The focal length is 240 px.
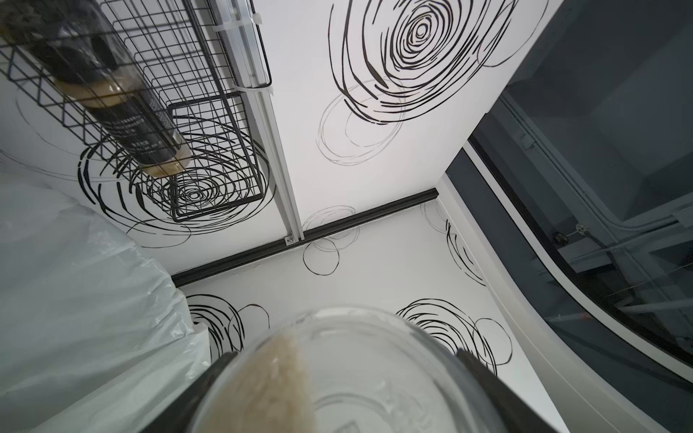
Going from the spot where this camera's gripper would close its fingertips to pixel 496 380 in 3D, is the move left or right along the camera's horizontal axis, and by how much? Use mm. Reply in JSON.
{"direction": "right", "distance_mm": 46}

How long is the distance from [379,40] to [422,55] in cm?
9.4

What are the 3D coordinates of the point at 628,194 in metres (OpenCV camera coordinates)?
(1.999, -0.165, 1.691)

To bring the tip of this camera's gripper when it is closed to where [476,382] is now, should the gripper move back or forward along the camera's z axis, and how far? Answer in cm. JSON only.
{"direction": "back", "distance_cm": 2.0}

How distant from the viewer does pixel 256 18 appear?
25.0 cm

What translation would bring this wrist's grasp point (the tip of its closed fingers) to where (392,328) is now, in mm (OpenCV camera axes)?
(18, -13, -7)

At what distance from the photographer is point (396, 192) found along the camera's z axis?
0.80m

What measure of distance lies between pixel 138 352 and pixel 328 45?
1.284ft

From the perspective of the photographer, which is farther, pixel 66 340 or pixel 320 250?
pixel 320 250

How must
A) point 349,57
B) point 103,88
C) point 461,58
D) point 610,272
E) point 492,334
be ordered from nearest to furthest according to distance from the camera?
point 103,88 < point 349,57 < point 461,58 < point 492,334 < point 610,272

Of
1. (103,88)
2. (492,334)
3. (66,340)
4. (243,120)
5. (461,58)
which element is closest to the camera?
(103,88)

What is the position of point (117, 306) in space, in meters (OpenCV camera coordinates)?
(-0.187, 0.067, 0.198)

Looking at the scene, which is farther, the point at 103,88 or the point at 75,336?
the point at 75,336

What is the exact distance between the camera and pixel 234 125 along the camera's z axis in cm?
38.9

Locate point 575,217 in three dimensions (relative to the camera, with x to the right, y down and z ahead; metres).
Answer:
(1.761, -0.018, 1.833)

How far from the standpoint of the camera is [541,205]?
2.04 m

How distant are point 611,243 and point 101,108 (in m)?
2.51

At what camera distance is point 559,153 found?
183.1 centimetres

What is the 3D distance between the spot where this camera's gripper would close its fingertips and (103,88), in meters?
0.19

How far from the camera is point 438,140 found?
64.2 centimetres

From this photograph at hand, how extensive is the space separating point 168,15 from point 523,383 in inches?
39.40

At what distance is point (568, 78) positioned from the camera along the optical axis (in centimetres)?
192.6

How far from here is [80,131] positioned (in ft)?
1.03

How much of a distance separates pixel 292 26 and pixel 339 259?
1.966ft

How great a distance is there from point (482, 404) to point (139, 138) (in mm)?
232

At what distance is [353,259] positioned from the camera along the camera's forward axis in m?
0.79
